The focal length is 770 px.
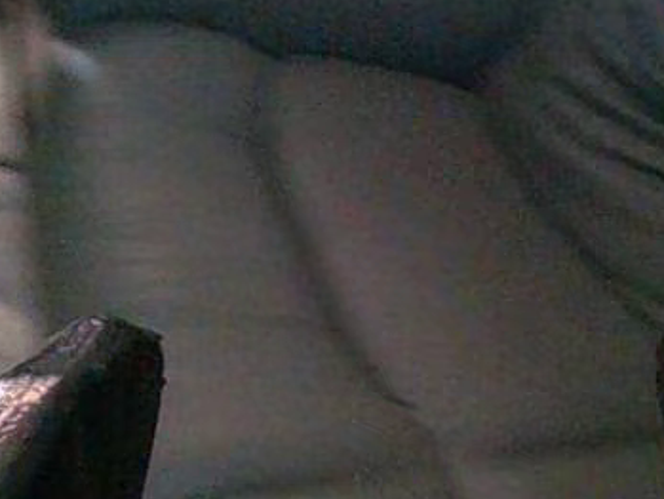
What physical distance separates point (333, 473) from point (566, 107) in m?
0.53

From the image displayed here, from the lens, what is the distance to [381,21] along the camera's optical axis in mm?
913

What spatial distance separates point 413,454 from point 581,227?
0.39 m

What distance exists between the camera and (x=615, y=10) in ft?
2.68

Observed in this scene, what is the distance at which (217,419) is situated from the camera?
47.9 centimetres

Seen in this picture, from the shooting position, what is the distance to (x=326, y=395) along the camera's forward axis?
0.52 meters

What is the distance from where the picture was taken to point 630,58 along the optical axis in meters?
0.79

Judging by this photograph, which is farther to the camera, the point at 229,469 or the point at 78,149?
the point at 78,149

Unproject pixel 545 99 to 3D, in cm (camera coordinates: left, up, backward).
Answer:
(-23.5, 16.4, -86.0)

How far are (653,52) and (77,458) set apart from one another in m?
0.81

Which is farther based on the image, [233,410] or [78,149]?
[78,149]

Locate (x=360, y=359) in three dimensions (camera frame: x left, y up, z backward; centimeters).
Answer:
(-2.1, -8.0, -56.4)

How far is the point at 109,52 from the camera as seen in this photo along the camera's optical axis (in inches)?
33.23

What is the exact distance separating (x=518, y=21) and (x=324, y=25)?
0.24m

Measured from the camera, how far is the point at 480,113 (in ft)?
3.09

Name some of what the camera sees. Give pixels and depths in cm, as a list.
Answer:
- grey-green sofa seat (371, 416): 51.8 cm

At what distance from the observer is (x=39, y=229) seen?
79.7 centimetres

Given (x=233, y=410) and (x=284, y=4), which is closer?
(x=233, y=410)
